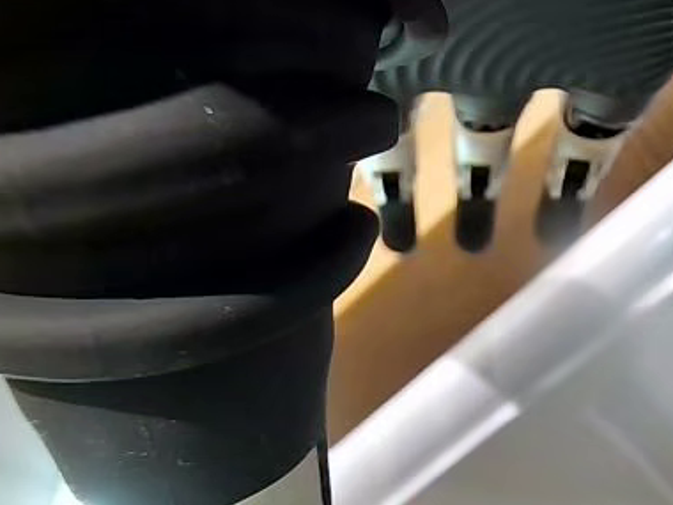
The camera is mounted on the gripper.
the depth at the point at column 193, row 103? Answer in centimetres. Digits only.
5.0

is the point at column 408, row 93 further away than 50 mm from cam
yes

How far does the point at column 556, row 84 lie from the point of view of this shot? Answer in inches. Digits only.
4.0

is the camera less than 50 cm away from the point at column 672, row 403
yes

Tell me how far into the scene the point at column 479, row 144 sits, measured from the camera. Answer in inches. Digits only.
5.3

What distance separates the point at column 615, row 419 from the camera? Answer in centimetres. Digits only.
24.6

